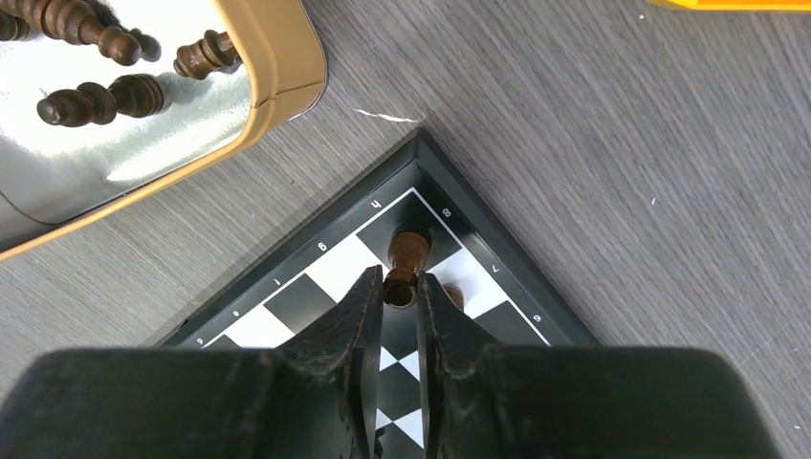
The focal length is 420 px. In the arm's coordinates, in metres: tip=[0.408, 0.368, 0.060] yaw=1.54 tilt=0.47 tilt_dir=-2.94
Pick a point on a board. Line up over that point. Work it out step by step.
Board: pixel (415, 193)
Where the gripper would land: (399, 277)
Gap right in the image ≈ 0.003 m
Gap up in the image ≈ 0.023 m
Image right, in the arm's axes = (cos(yaw), sin(yaw)) = (cos(1.54), sin(1.54)) = (0.031, 1.000)
Image up, in the arm's axes = (-sin(yaw), cos(yaw)) = (-1.000, 0.031)
Move = gap right × image right + gap up × image up = 0.003 × (0.031, 1.000) + 0.023 × (-1.000, 0.031) = (-0.023, 0.004) m
Target = tip + move = (0.408, 0.368) + (-0.023, 0.004) = (0.385, 0.372) m
Length of the move = √((-0.023)² + 0.004²) = 0.023 m
Lined up before moving (within 0.02 m)? 0.023 ≥ 0.02, so no
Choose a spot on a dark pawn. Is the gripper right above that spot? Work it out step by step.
Dark pawn: pixel (82, 105)
Where the gripper would land: (399, 277)
Gap right in the image ≈ -0.107 m
Gap up in the image ≈ 0.058 m
Image right, in the arm's axes = (cos(yaw), sin(yaw)) = (cos(1.54), sin(1.54)) = (0.031, 1.000)
Image up, in the arm's axes = (-sin(yaw), cos(yaw)) = (-1.000, 0.031)
Move = gap right × image right + gap up × image up = -0.107 × (0.031, 1.000) + 0.058 × (-1.000, 0.031) = (-0.061, -0.105) m
Target = tip + move = (0.408, 0.368) + (-0.061, -0.105) = (0.347, 0.263) m
Length of the move = √((-0.061)² + (-0.105)²) = 0.121 m
Lined up (within 0.02 m)? 0.121 ≥ 0.02, so no
